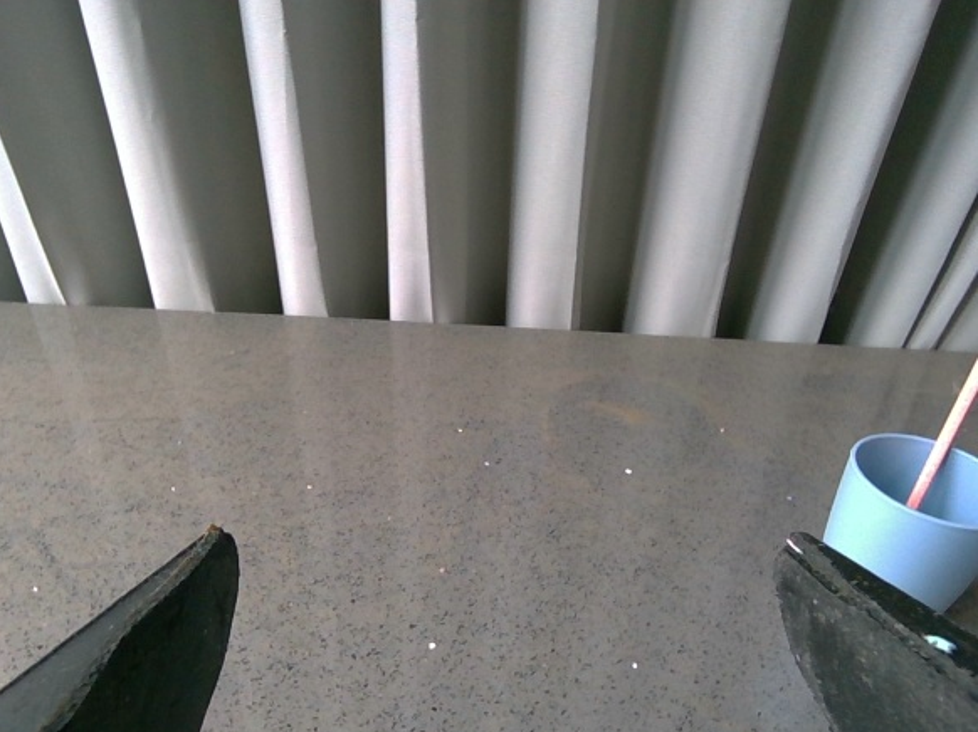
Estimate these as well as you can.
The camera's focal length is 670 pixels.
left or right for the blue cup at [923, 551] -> For the blue cup at [923, 551], it's right.
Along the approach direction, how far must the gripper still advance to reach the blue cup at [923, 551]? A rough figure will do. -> I'd say 17 centimetres.
